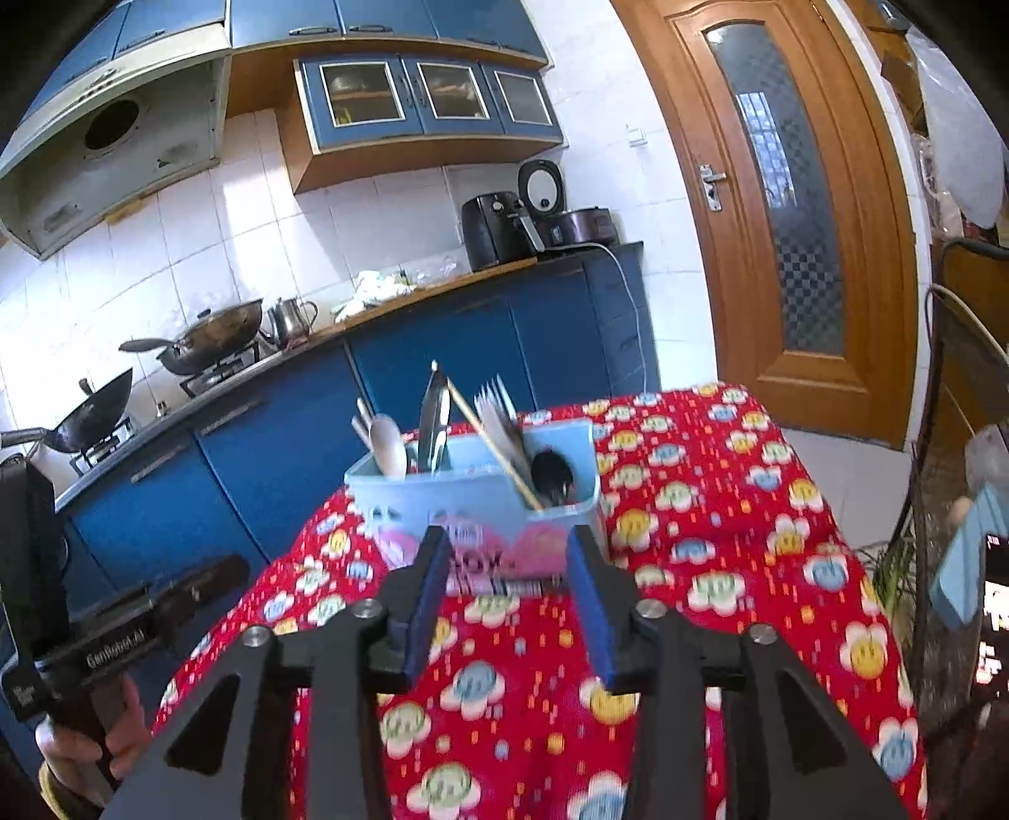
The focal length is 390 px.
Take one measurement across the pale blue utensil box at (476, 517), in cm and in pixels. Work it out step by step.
Real size ~ 12.5 cm
Opposite edges: (466, 435), (487, 593)
Size in pixels = sqrt((487 - 466)**2 + (593 - 435)**2) = 159 px
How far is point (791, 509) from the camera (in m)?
0.26
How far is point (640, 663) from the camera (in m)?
0.07
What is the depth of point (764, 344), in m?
1.19
